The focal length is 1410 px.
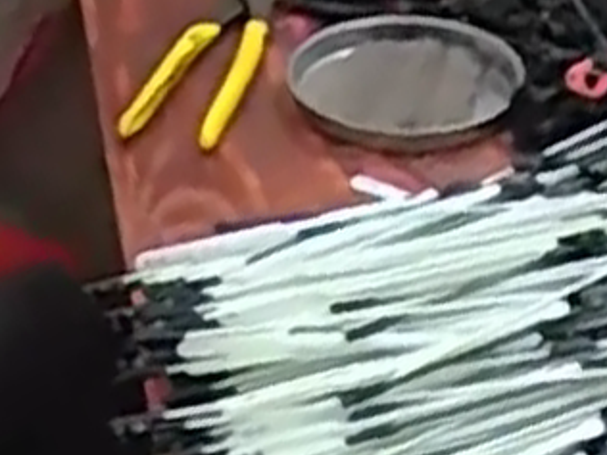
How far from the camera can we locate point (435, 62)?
2.811 feet

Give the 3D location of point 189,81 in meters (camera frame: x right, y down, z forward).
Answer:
(-0.068, -0.087, 0.841)

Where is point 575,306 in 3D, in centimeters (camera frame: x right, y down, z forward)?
(10.9, 3.2, 57.4)

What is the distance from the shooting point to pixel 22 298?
33.50 inches

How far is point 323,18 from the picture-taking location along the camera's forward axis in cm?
91.1

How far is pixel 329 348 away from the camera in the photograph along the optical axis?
1.873ft

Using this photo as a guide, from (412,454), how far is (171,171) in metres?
0.28

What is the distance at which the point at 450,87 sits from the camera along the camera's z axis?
0.84m

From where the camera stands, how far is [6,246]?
1.11 meters

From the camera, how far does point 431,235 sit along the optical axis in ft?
2.08

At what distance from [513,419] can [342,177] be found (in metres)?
0.25

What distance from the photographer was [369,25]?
0.89 metres

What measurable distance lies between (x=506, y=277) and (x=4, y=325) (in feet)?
1.24

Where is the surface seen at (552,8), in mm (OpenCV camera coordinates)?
(147, -130, 851)

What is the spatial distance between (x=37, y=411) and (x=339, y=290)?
0.37 metres

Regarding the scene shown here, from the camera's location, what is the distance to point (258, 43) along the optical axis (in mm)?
881

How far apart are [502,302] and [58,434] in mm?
421
